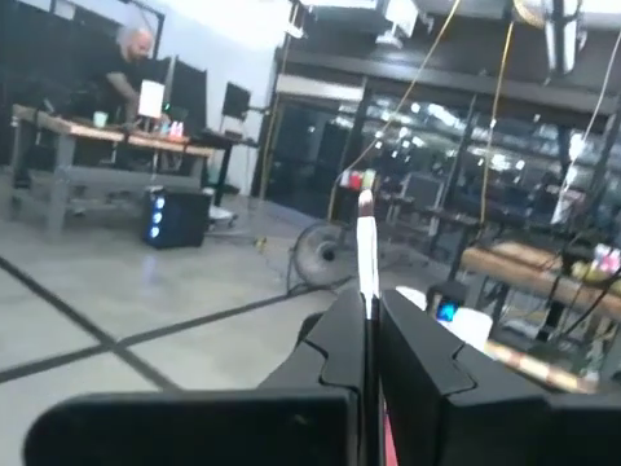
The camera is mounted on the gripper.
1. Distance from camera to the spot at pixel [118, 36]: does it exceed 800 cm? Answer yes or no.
no
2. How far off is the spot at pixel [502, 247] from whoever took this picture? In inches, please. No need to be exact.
Depth: 81 in.
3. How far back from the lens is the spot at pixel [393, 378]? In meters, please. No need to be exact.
0.08 m, roughly.
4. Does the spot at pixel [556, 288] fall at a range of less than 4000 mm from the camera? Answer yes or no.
yes
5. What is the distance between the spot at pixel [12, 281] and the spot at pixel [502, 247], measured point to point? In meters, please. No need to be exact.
About 2.58 m apart.
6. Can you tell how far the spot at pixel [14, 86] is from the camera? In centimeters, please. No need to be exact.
334 cm or so.
